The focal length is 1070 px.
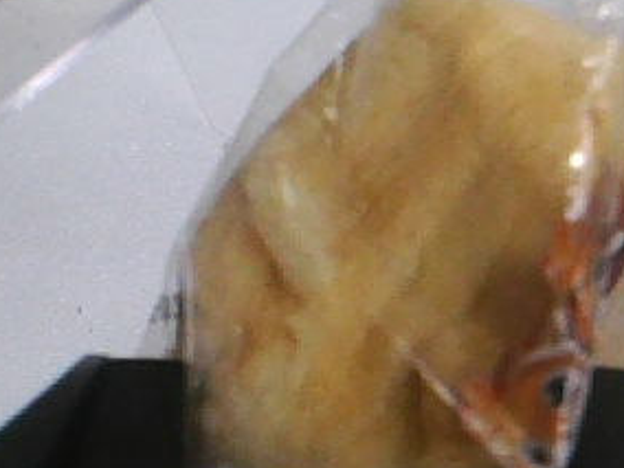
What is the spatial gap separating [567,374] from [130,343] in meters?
0.258

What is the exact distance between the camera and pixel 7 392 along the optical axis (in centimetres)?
34.0

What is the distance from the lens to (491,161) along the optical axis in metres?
0.100

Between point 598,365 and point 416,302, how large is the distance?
2.5cm

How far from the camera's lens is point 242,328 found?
10.4 centimetres

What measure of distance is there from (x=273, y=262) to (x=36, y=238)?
0.286 meters

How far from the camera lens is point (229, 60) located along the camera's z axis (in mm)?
407

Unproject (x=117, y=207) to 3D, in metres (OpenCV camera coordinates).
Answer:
(-0.067, -0.009, 0.375)

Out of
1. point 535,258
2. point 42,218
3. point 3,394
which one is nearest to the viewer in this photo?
point 535,258

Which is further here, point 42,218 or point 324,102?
point 42,218

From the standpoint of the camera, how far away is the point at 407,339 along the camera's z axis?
97mm

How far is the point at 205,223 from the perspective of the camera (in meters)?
0.113

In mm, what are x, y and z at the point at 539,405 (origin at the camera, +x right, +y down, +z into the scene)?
(20, 15, 94)

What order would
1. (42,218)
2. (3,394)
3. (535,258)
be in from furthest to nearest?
(42,218)
(3,394)
(535,258)

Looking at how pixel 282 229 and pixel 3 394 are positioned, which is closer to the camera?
pixel 282 229

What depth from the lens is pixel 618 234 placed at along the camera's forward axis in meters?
0.105

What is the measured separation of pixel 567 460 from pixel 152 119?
1.044 feet

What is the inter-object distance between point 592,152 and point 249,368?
38 millimetres

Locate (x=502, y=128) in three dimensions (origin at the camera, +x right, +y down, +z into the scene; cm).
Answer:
(1.8, -1.0, 10.1)

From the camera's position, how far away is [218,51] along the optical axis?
411mm

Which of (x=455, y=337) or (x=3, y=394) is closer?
(x=455, y=337)

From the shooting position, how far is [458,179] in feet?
0.331

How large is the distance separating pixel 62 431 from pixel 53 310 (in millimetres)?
265
